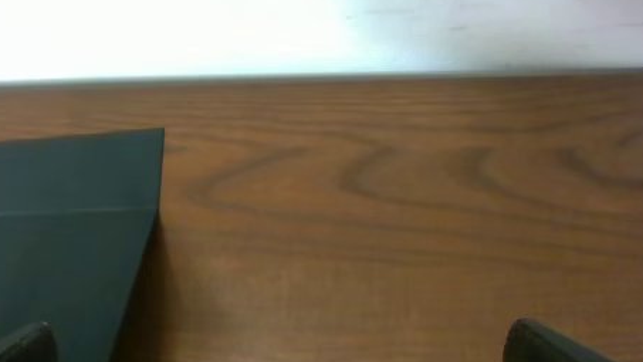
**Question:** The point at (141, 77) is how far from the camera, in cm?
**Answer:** around 44.7 cm

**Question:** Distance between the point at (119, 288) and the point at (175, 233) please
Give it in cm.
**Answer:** around 6.8 cm

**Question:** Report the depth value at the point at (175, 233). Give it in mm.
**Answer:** around 388 mm

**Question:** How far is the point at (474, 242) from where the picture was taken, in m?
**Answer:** around 0.366 m

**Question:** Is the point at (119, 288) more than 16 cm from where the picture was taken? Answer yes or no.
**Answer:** yes

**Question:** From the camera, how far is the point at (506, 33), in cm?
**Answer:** around 37.3 cm

